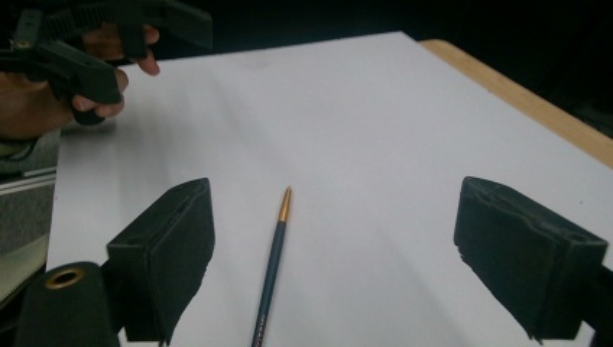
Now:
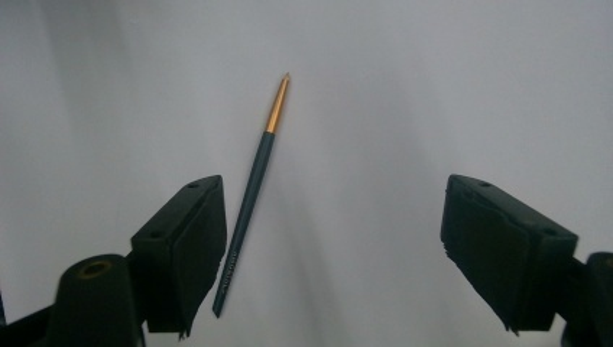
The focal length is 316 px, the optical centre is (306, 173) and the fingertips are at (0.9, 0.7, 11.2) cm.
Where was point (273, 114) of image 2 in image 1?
[283, 210]
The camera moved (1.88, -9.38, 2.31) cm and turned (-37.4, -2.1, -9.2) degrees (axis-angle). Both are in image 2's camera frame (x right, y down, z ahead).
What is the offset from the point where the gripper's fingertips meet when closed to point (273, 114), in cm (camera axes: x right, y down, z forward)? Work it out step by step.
Same point in image 1: (283, 210)
Lens distortion: small
With the camera's turn undone = (283, 210) rotated by (37.4, 2.1, 9.2) degrees = (305, -18)
Parallax in y = -18 - 114 = -132 px
Pixels from centre = -18 - 173 = -191 px
Depth = (focal length · move down - pixels from centre · move ahead) / parallax = (316 · (-9.38) - (-191) · 2.31) / (-132) = (-2964.08 - (-441.21)) / (-132) = -2522.87 / (-132) = 19.1 cm
Right of the camera = (x - centre x) · depth / focal length = (273 - 306) · 19.1 / 316 = -2.0 cm
Down from the camera = (y - centre y) · depth / focal length = (114 - 173) · 19.1 / 316 = -3.6 cm
From the fingertips = (right, down, depth) - fingertips = (-2.0, -3.6, 19.1) - (0.9, 0.7, 11.2) = (-2.9, -4.3, 7.9) cm
If I closed now, would that point be between the fingertips? no
